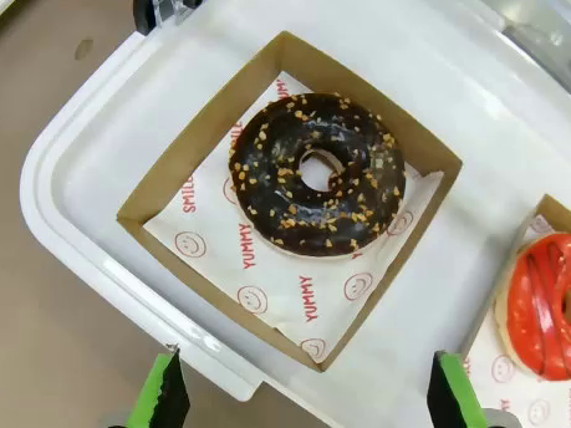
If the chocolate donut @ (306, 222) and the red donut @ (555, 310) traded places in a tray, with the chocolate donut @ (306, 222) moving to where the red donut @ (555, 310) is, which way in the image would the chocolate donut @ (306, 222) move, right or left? right
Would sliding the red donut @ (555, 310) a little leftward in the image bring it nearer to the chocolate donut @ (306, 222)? yes
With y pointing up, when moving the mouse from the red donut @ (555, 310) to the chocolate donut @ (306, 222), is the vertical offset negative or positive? positive
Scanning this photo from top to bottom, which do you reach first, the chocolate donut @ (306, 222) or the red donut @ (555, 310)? the chocolate donut
